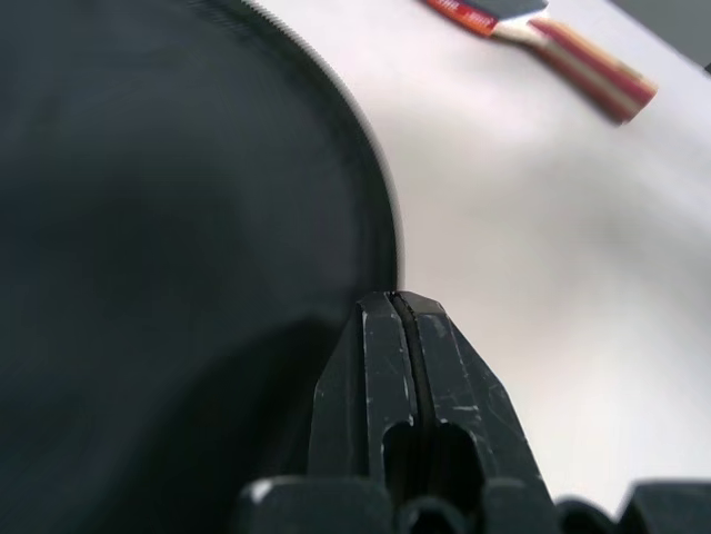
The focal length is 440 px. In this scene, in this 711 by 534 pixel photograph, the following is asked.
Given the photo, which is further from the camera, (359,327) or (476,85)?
(476,85)

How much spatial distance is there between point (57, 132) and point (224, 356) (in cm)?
8.2

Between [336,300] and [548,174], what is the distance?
0.581 feet

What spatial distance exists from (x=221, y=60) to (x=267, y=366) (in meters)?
0.12

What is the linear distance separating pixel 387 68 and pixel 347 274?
0.516 ft

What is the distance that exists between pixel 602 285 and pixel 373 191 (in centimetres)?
12.5

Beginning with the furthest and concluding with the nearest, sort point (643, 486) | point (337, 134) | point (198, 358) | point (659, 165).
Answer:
1. point (659, 165)
2. point (337, 134)
3. point (198, 358)
4. point (643, 486)

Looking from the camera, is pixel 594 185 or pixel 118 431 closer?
pixel 118 431

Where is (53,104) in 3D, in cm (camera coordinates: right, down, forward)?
(-8.9, -4.8, 12.8)

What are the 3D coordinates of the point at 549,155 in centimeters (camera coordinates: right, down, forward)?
(11.5, -6.7, 25.8)

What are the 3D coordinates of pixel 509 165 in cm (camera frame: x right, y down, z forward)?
(8.2, -5.4, 23.2)

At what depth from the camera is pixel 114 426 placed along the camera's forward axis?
9.2 cm

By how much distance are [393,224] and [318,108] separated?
53 mm

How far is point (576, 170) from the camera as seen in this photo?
260 millimetres

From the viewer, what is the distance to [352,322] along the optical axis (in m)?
0.08

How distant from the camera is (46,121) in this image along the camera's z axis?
4.89 inches

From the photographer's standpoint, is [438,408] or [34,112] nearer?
[438,408]

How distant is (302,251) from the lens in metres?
0.13

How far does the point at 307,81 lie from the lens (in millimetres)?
169

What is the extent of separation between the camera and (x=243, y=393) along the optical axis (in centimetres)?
10.1

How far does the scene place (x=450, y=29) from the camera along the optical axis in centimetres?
30.4

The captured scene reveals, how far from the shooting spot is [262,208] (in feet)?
0.44

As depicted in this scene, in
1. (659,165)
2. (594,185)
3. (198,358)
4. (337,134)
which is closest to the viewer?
(198,358)
